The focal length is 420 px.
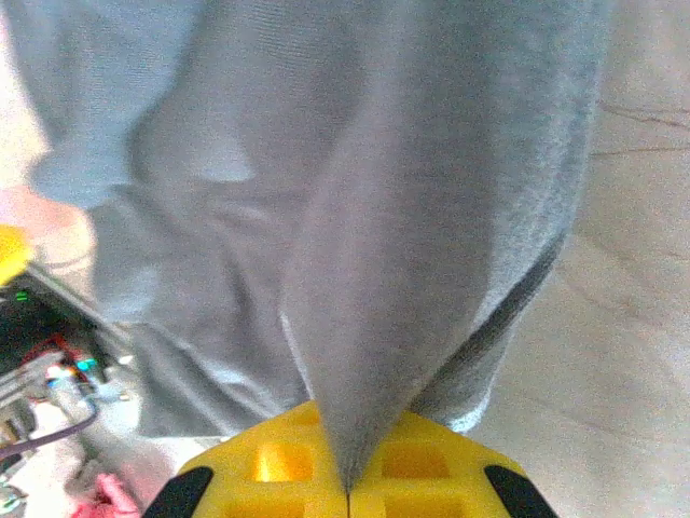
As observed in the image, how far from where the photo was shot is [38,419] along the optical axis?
64.4 centimetres

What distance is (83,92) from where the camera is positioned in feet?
0.408

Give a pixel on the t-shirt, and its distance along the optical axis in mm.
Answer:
(388, 281), 81 mm

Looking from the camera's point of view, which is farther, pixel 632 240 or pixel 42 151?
pixel 42 151

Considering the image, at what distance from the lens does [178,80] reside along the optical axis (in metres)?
0.118

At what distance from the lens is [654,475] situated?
97mm

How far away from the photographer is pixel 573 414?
0.341 feet

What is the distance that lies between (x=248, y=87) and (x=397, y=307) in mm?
66

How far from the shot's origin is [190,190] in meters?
0.145

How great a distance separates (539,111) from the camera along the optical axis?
7.0 centimetres

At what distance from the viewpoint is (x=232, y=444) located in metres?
0.070

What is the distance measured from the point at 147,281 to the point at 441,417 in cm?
13.6

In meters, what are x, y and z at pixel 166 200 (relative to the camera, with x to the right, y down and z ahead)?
(-0.065, -0.022, 0.157)

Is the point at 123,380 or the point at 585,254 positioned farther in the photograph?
the point at 123,380

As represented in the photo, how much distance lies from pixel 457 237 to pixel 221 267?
100 mm

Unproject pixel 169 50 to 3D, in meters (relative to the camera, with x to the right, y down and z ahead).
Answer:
(-0.045, -0.056, 0.112)

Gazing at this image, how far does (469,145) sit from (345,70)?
31 mm

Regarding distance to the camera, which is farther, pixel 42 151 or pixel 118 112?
pixel 42 151
